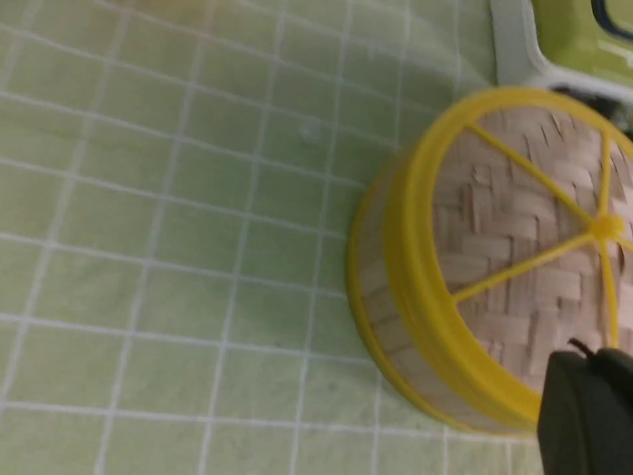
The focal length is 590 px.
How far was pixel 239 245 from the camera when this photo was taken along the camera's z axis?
361 mm

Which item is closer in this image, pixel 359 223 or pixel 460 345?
pixel 460 345

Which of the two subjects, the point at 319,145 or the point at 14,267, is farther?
the point at 319,145

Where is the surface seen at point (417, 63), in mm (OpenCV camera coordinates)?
(78, -135, 461)

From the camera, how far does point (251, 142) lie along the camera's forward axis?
38.6 cm

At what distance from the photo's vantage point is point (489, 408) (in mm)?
301

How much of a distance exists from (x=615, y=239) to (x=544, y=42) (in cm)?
17.1

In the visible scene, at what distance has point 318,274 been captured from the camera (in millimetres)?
374

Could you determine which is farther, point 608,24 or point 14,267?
point 608,24

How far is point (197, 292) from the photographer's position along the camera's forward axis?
1.124 ft

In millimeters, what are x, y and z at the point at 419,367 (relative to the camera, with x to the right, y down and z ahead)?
(57, 72, 323)

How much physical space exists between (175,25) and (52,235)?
0.520 feet

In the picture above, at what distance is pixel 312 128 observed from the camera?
16.02 inches

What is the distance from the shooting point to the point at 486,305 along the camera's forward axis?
0.295m

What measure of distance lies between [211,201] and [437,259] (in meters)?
0.144

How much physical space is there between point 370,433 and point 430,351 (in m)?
0.083

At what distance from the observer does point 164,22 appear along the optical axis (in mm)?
389

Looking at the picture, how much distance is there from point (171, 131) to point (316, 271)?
12.2 cm

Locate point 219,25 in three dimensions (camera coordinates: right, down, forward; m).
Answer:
(-0.064, -0.141, 0.404)

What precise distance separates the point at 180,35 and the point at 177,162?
0.089 meters

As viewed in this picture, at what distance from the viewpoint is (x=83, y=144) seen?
346 mm
